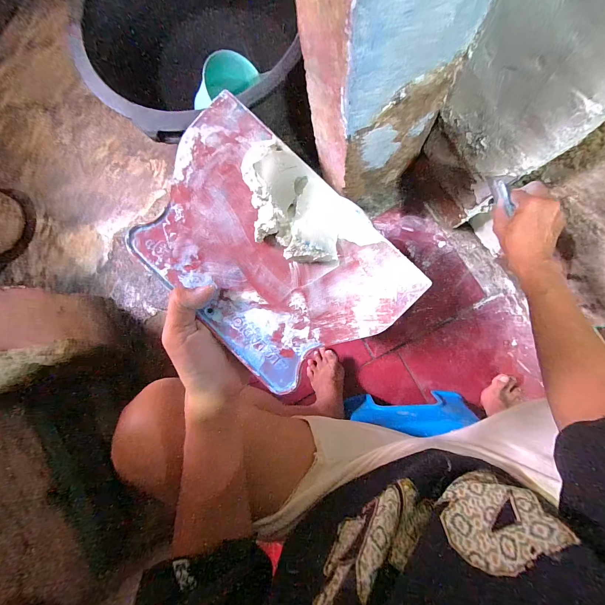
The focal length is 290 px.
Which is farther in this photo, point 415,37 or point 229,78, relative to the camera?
point 229,78

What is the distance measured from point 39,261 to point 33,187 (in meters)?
0.218

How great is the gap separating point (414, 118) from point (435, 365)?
0.512 metres

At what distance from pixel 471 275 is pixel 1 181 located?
4.619 feet

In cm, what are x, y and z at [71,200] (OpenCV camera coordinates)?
(-65.4, -28.8, 82.9)

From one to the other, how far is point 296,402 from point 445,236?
52.2 cm

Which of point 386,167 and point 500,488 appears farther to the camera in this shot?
point 386,167

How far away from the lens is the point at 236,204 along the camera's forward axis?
223 mm

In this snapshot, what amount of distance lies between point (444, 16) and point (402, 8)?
2.72 inches

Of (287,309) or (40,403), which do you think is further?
(40,403)

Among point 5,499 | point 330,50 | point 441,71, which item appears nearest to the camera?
point 330,50

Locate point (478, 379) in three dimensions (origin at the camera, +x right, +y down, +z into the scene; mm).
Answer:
(406, 177, 673)

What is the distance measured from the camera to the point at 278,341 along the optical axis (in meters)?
0.226

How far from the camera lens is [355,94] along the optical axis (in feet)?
1.171

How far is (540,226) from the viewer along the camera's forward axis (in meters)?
0.377

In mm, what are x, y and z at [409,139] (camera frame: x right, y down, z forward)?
(198, -302, 542)

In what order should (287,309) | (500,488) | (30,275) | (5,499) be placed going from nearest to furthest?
(287,309) < (500,488) < (5,499) < (30,275)

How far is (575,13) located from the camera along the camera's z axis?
0.254 meters

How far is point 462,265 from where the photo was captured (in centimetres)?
66.8

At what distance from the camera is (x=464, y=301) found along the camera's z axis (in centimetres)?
67.4

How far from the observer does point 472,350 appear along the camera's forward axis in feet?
2.219

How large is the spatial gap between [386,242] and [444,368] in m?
0.576

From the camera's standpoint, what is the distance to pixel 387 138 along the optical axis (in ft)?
1.619
